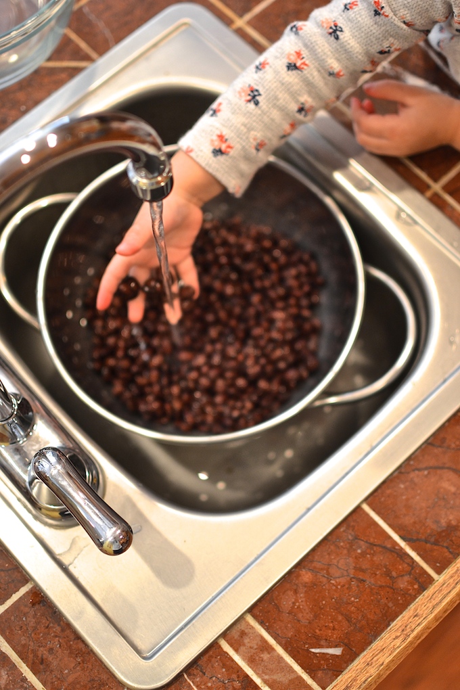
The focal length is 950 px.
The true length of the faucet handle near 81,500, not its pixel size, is 85 mm.
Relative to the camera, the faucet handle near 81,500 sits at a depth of 613 mm.
